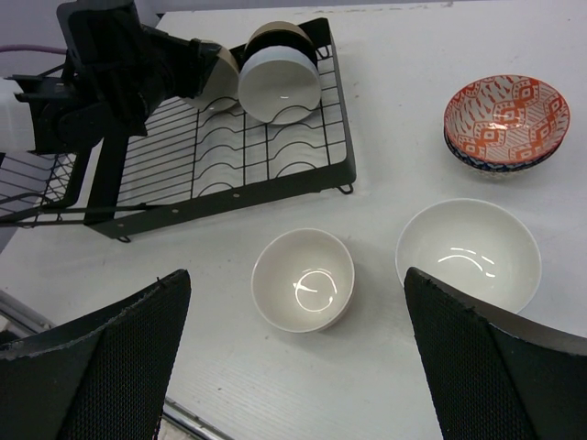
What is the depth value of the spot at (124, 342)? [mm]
94 mm

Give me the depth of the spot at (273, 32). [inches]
19.7 in

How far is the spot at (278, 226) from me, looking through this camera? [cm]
49.3 cm

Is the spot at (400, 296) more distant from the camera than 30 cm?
Yes

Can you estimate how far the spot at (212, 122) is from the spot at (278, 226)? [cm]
24.2 cm

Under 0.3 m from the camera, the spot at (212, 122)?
No

